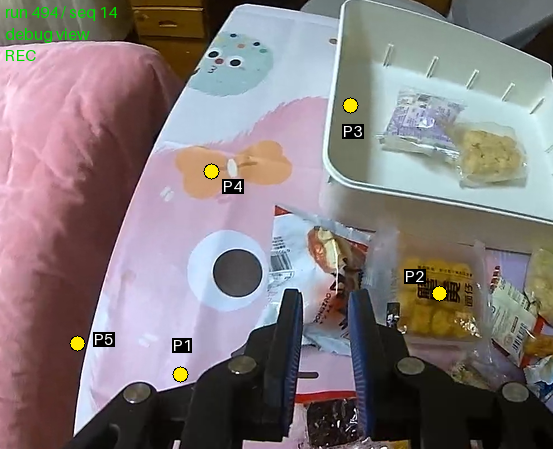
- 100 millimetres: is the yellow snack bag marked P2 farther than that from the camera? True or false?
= true
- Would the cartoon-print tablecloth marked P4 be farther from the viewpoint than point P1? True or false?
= true
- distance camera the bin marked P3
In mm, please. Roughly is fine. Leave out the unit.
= 355
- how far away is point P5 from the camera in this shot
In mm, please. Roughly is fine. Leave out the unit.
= 491
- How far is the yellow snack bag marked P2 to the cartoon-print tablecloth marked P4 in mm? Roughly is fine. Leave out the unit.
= 229
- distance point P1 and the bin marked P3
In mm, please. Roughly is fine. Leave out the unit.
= 315
